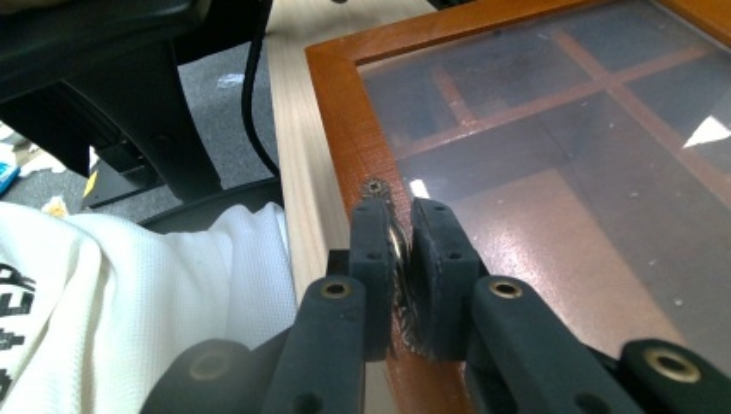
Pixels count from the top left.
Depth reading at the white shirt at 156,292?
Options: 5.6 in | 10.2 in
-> 10.2 in
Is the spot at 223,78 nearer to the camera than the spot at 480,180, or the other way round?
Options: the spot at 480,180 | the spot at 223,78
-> the spot at 480,180
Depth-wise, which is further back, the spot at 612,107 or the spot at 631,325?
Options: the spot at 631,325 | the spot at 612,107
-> the spot at 612,107
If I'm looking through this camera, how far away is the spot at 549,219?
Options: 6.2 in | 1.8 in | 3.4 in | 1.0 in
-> 6.2 in
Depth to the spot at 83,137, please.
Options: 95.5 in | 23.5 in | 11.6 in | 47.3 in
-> 47.3 in
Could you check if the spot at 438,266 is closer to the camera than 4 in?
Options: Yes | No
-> Yes
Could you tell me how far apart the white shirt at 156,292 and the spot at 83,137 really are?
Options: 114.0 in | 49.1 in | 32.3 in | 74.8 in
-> 49.1 in
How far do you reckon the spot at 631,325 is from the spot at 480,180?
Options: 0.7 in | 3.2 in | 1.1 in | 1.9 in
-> 3.2 in
